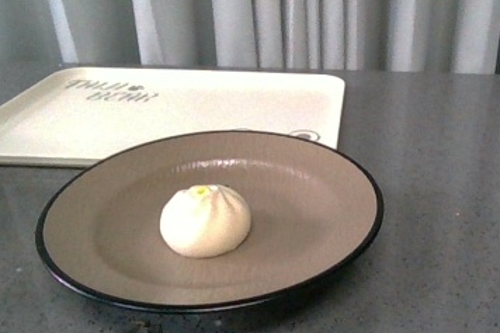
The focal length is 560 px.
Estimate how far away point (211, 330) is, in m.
0.332
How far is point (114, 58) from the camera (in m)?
0.820
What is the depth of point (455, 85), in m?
0.736
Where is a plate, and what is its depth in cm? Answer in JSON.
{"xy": [306, 218], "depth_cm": 39.4}
